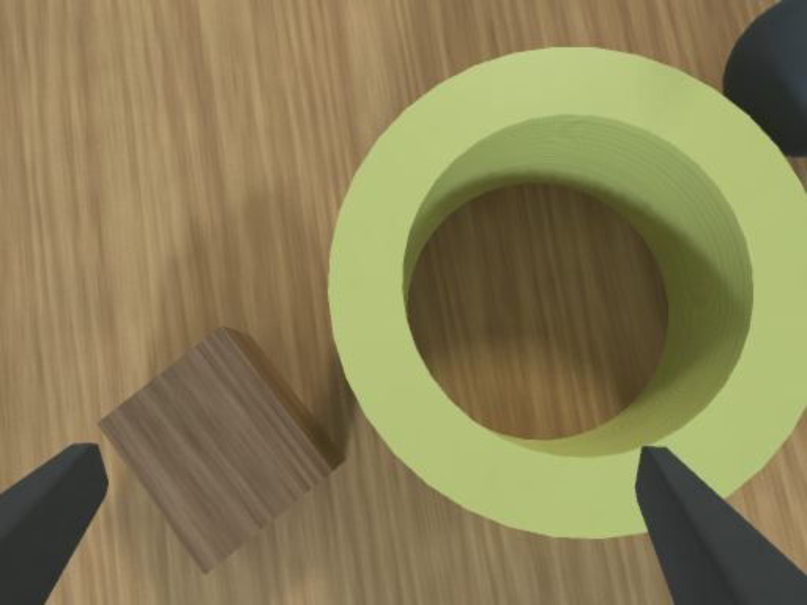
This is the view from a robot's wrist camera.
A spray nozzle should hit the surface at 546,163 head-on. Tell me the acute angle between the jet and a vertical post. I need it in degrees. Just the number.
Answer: 90
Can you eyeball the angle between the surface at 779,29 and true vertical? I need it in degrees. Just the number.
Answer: 39
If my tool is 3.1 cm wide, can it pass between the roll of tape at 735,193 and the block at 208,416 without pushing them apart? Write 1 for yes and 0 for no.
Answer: 0
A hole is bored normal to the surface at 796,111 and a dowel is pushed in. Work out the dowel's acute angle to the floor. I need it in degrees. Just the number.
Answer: 28
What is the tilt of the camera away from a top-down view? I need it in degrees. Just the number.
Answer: 8
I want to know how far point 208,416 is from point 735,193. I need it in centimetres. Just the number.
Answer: 13.4
